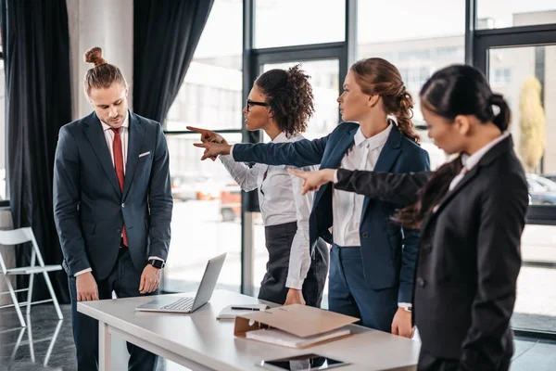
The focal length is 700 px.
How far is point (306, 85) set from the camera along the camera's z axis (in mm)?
2877

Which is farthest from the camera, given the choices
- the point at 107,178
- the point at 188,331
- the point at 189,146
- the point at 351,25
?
the point at 189,146

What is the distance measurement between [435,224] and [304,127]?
144 centimetres

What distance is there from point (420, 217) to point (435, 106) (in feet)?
0.95

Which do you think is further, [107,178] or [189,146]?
[189,146]

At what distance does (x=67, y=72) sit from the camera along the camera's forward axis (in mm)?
6176

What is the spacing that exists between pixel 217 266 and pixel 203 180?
12.7 feet

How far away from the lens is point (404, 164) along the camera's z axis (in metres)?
2.16

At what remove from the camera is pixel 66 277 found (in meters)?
6.16

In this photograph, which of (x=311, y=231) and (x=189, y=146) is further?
(x=189, y=146)

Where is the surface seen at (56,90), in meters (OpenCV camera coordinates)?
(-1.96, -0.84, 6.17)

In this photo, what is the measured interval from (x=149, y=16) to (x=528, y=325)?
13.3ft

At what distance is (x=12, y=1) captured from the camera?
5.91 m

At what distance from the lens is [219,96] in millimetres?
6188

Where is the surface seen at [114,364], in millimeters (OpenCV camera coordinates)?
(-588, 641, 2506)

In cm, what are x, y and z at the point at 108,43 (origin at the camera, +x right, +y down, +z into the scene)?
(-147, -124, 607)

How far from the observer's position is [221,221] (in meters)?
6.19

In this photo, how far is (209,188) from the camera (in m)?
6.24

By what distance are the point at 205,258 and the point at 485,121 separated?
16.5 feet

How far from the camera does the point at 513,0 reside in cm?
488

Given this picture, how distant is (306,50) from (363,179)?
389 centimetres

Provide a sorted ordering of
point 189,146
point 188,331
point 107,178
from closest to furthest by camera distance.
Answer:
point 188,331 → point 107,178 → point 189,146

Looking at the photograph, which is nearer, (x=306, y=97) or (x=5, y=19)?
(x=306, y=97)
